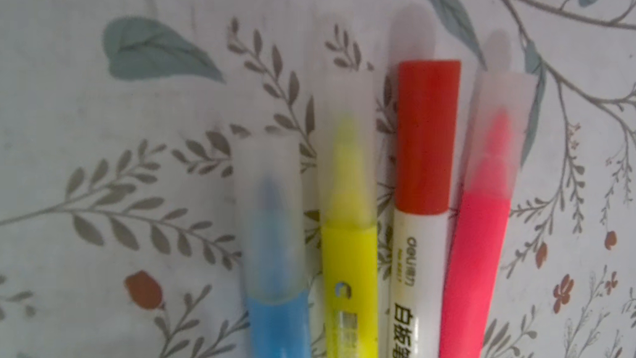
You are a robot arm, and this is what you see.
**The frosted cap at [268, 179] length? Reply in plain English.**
Probably 3.7 cm.

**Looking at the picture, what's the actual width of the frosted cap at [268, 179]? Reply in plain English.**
roughly 1.5 cm

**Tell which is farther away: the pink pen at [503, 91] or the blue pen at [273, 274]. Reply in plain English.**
That's the pink pen.

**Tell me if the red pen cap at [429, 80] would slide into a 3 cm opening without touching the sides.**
Yes

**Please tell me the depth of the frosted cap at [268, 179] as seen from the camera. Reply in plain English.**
The camera is 9.5 cm from the frosted cap at [268, 179].

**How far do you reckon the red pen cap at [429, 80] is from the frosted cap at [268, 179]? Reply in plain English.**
Close to 4.7 cm.

